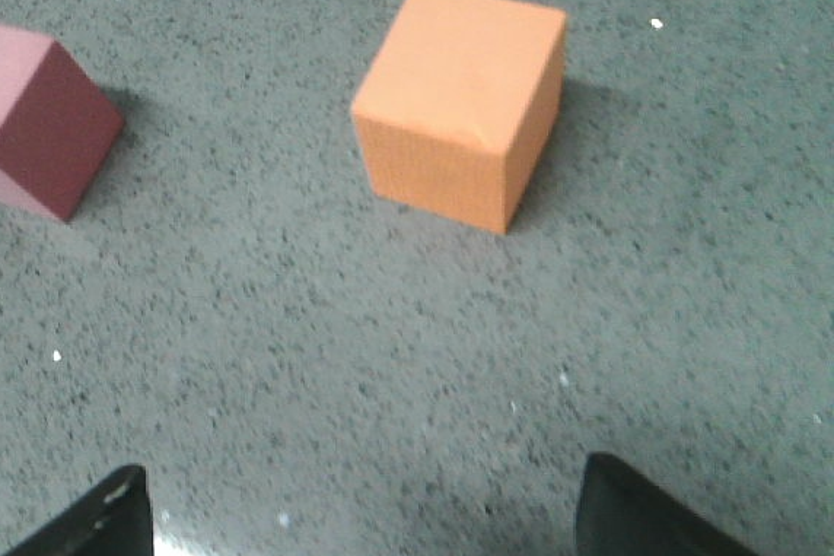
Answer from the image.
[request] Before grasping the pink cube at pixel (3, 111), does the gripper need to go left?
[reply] Yes.
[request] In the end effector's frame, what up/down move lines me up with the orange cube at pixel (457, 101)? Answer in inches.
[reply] Up by 2.1 inches.
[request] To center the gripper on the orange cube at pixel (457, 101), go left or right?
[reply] Right.
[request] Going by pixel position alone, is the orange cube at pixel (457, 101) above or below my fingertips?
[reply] Above.
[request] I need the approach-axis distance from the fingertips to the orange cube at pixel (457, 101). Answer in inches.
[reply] 6.4 inches.
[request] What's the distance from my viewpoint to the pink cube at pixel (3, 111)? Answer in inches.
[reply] 11.2 inches.
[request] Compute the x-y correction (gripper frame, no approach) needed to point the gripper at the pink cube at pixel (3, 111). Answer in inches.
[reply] Left by 5.8 inches, up by 1.8 inches.
